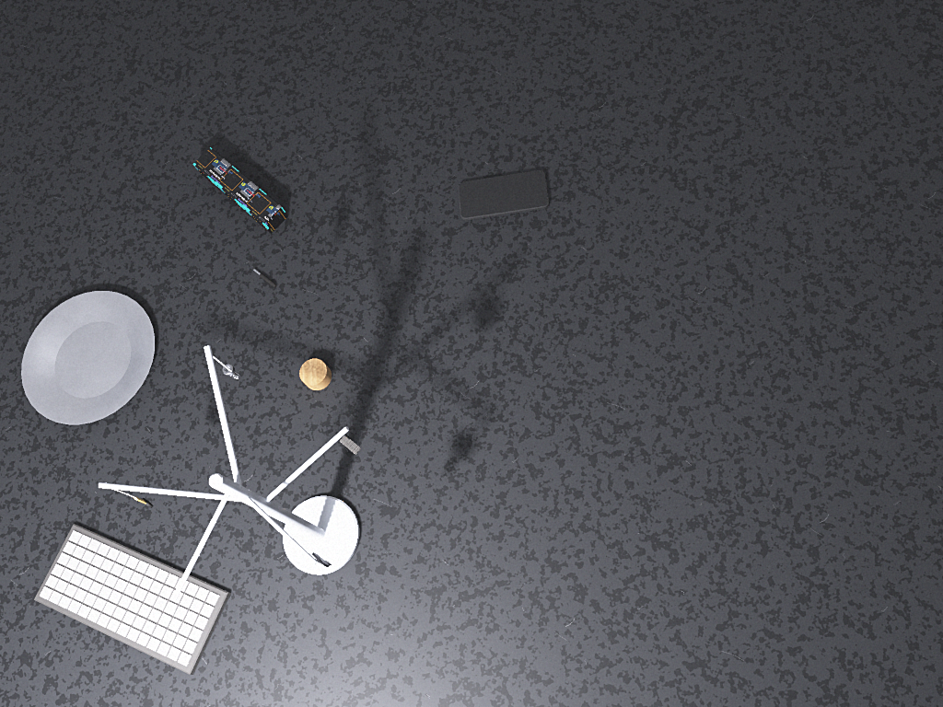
The surface at column 147, row 323 lies at a distance from the surface at column 535, row 28 of about 0.89 metres.
The phone seen at column 503, row 195 sits 1.58 metres from the camera.
The keyboard seen at column 133, row 598 lies at roughly 1.43 metres from the camera.
Measured in 3D, the distance from the phone seen at column 503, row 195 to the plate seen at column 87, row 357 is 0.78 metres.
The range from the camera to the cylinder seen at column 315, row 374 is 1.50 metres.
